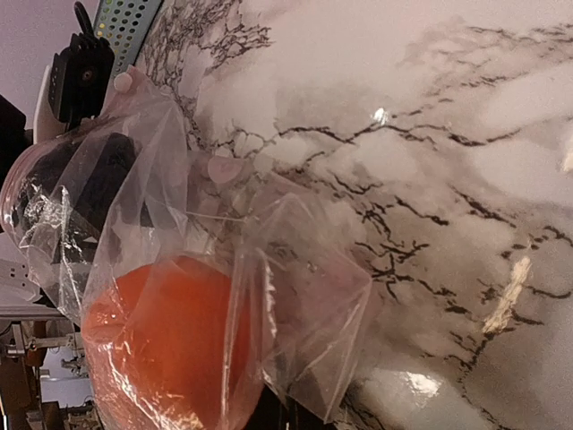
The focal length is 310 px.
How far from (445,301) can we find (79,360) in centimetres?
426.2

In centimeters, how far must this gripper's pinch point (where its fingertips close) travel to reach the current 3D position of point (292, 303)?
2.4

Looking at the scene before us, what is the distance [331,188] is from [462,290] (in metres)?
0.050

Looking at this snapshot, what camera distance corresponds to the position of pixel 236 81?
0.484ft

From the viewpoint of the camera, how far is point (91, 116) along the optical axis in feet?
0.564

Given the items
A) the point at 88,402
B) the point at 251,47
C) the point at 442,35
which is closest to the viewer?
the point at 442,35

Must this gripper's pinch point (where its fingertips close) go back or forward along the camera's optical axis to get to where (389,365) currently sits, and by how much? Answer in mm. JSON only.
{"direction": "back", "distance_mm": 18}

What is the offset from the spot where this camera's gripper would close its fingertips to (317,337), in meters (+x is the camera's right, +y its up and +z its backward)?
(0.012, 0.010, -0.003)

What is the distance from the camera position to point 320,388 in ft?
0.304

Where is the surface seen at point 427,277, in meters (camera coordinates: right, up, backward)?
(0.037, -0.016, -0.069)

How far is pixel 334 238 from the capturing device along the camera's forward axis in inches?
3.72

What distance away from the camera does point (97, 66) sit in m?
0.150

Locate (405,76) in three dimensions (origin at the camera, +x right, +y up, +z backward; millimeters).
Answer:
(35, 38, -75)

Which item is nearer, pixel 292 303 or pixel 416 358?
pixel 416 358

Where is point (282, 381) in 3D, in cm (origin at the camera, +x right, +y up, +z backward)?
(0.1, -4.7, -7.7)

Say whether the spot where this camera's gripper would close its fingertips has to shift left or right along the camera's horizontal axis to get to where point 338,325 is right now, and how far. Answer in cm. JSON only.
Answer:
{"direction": "right", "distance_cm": 1.7}

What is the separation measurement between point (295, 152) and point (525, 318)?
8.9cm

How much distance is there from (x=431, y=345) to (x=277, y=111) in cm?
9.9

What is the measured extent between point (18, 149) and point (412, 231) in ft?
0.925

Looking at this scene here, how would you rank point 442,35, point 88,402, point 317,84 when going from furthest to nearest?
point 88,402
point 317,84
point 442,35

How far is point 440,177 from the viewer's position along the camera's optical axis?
0.068 metres

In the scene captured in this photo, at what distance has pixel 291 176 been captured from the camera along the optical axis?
112 mm

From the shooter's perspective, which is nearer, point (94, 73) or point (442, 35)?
point (442, 35)

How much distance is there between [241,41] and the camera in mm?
147

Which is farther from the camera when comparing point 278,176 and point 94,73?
point 94,73

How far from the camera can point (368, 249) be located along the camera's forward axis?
0.084 m

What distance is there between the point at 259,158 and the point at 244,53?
0.200ft
